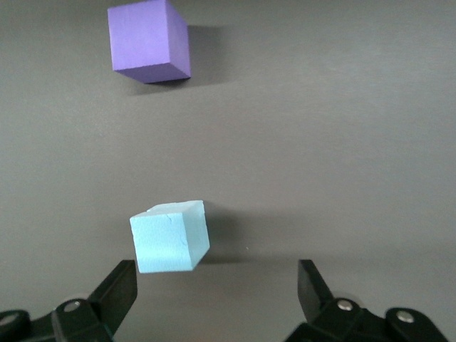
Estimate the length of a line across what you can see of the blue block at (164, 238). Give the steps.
Physical span ≈ 8.5 cm
Edges: (134, 244), (208, 232)
Span in the image = √((208 - 134)² + (244 - 232)²) = 75 px
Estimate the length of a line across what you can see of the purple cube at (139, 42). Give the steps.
Physical span ≈ 8.2 cm
Edges: (110, 45), (188, 38)
Span in the image = √((188 - 110)² + (45 - 38)²) = 78 px
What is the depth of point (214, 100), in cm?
31.5
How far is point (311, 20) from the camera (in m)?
0.288
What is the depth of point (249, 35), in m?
0.301
